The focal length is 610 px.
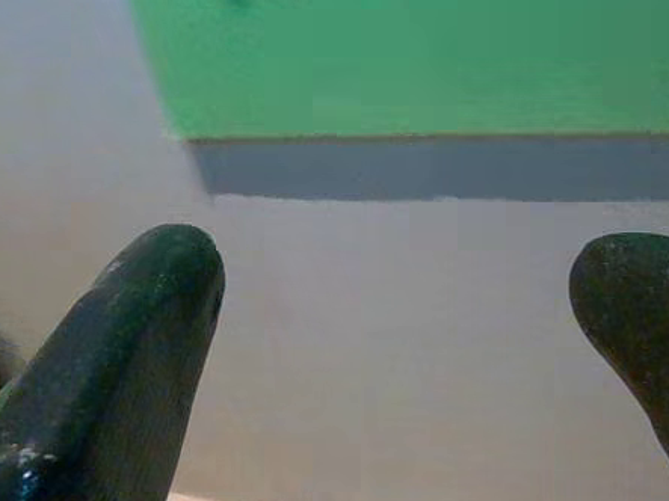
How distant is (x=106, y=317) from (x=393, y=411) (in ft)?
1.700

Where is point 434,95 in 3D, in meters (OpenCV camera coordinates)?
(0.058, -0.090, 0.349)

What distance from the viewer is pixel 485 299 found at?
0.445 metres

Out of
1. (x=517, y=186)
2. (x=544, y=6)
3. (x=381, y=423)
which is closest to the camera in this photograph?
(x=544, y=6)

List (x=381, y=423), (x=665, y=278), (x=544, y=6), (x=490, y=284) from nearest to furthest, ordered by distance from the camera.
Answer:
(x=665, y=278)
(x=544, y=6)
(x=490, y=284)
(x=381, y=423)

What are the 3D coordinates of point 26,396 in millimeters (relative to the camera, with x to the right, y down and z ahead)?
(-31, 14, 63)

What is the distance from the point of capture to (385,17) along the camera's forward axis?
0.331m

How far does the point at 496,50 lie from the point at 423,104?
5.3 centimetres

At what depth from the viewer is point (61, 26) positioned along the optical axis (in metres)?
0.418

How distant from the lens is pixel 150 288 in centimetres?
7.9

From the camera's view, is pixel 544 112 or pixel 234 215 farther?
pixel 234 215

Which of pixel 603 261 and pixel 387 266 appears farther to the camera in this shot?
pixel 387 266

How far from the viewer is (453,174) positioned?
15.36 inches

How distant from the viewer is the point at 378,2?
12.88 inches

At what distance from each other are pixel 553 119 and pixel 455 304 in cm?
17.2

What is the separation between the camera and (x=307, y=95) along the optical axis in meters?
0.378

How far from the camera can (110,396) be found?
0.210ft

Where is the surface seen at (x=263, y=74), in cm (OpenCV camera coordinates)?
(-4.5, -11.1, 38.0)

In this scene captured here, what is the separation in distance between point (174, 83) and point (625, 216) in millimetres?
303

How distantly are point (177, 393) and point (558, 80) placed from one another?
29.7 centimetres

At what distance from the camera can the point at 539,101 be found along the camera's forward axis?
33.0cm

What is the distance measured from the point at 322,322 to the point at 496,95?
0.843 feet
